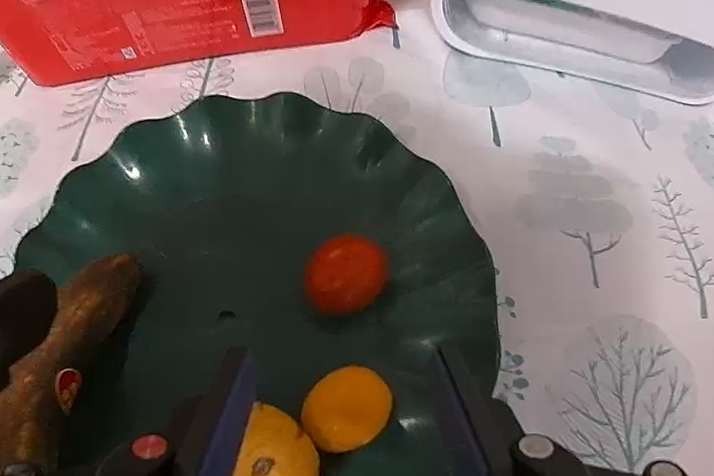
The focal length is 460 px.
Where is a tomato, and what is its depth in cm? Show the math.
Position in the image: (349, 268)
Endpoints: (305, 274), (387, 274)
Apparent size = 387 - 305 = 82 px
True size ~ 3.5 cm
Distance from the camera = focal length * true size / apparent size = 460 * 3.5 / 82 = 19.6 cm
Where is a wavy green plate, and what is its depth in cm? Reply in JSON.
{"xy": [224, 194], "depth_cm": 23.7}
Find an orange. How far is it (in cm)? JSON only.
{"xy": [345, 411], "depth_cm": 16.2}
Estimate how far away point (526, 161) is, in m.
0.250
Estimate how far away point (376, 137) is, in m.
0.229
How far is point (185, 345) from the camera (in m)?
0.202
